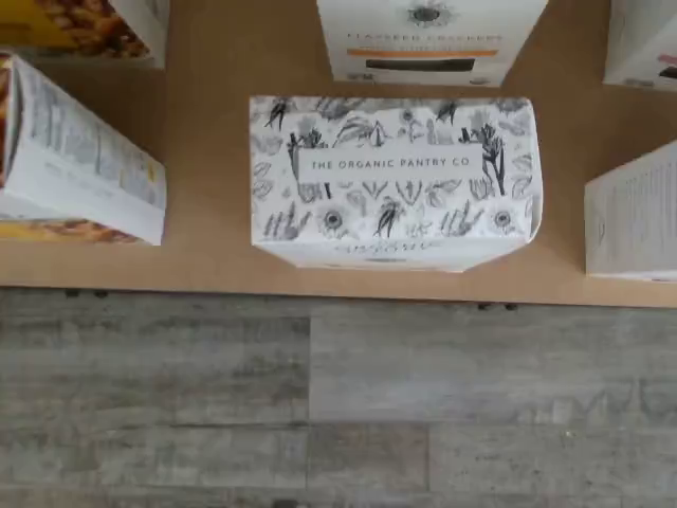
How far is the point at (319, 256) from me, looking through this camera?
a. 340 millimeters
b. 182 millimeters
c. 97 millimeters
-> a
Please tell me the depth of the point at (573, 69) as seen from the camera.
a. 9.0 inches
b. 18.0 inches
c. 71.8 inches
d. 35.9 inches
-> b
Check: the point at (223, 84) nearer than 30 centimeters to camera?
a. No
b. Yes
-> a
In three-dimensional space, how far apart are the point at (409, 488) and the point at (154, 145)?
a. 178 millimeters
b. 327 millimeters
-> b
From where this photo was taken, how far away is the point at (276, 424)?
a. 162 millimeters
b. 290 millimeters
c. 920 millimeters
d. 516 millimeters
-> d
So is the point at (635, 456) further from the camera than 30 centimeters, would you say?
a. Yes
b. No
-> a
